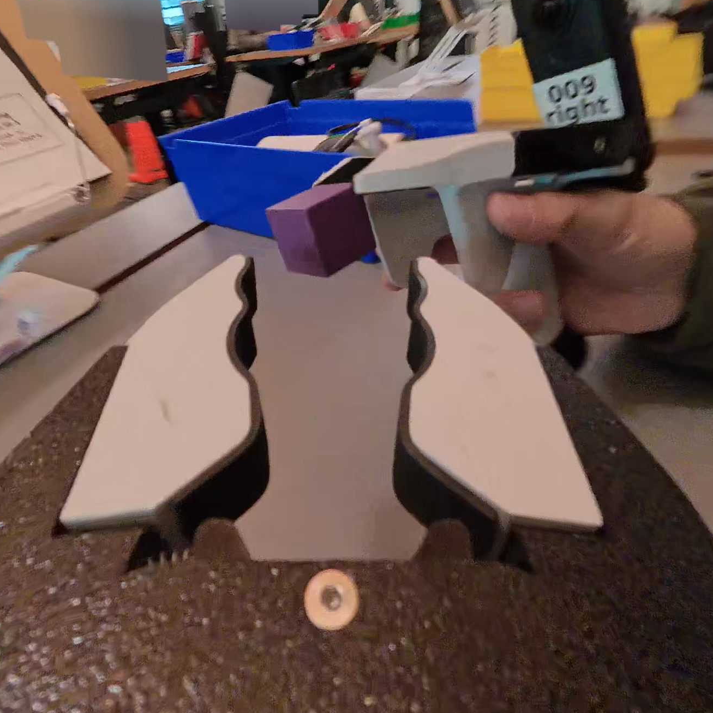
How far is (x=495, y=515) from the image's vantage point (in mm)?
67

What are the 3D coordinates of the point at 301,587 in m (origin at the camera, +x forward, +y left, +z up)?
(0.054, 0.006, -0.025)

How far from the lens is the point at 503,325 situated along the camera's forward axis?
9.8cm

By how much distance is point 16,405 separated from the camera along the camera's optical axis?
0.964 ft

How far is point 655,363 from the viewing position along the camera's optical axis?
27.9 centimetres

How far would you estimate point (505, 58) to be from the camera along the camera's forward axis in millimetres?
625

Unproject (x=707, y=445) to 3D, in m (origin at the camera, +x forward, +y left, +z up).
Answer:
(0.227, -0.167, -0.039)

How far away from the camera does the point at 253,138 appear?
548 mm

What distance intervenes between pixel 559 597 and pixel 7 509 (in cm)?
7.2

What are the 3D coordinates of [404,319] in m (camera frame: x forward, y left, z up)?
(0.326, -0.035, 0.031)

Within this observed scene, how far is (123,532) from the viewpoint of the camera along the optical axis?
6.2cm

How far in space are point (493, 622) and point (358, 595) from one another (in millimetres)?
15

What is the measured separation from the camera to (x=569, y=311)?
0.735 feet

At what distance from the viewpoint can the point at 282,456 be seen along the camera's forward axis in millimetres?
244
